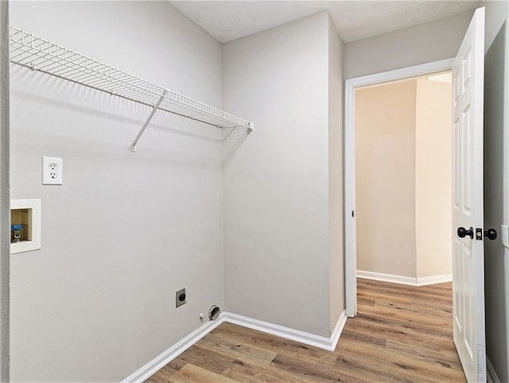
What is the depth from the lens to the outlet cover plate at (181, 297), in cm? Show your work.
Edge pixels: (180, 288), (180, 306)
Physical size across the line of sight ≈ 12.2 cm
Size in the image = 306 - 288 = 18 px
Focal length ≈ 290 px
Depth = focal length · physical size / size in the image = 290 · 12.2 / 18 = 196.6 cm
